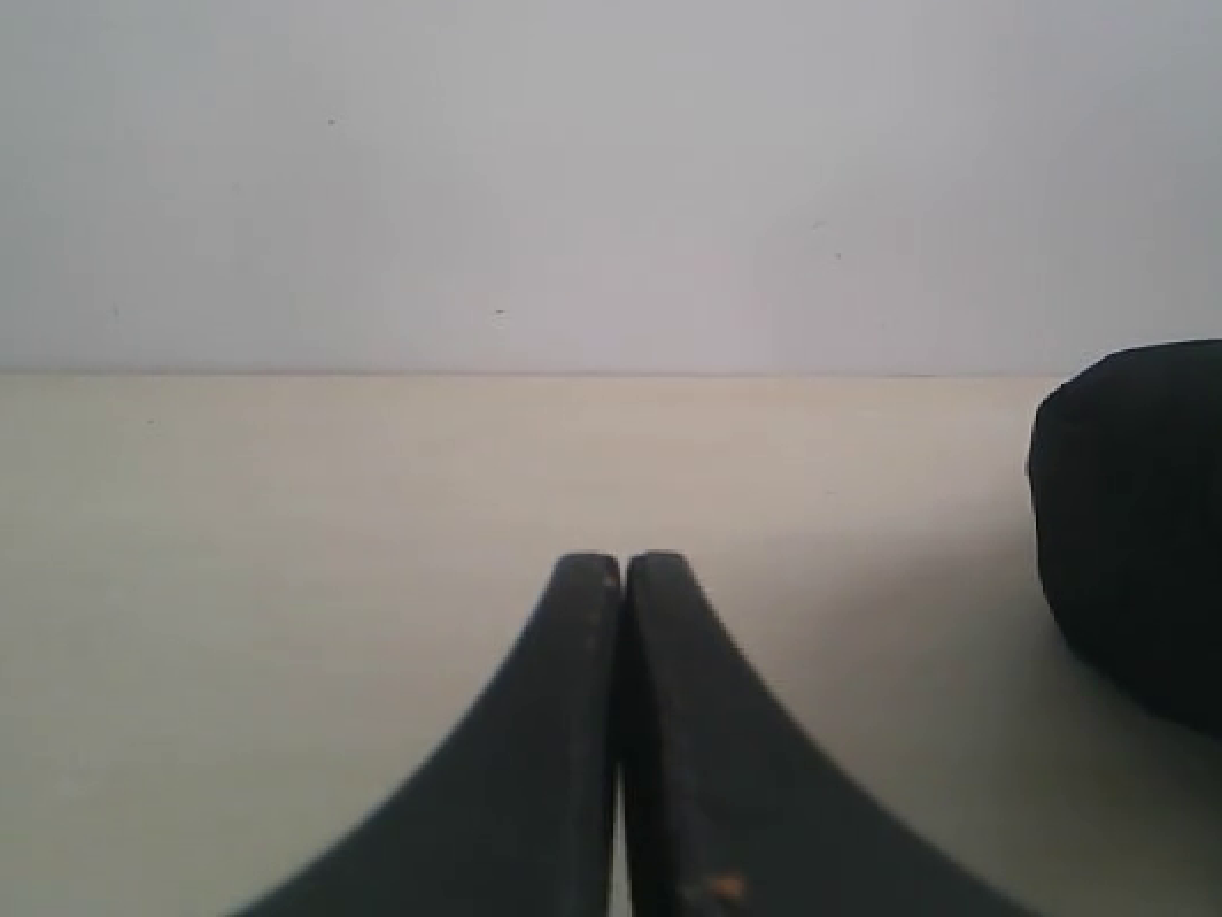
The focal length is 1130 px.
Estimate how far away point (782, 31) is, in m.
0.64
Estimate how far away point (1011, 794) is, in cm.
40.3
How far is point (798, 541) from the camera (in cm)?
55.1
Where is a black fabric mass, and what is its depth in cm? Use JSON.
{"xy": [1188, 463], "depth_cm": 36.9}
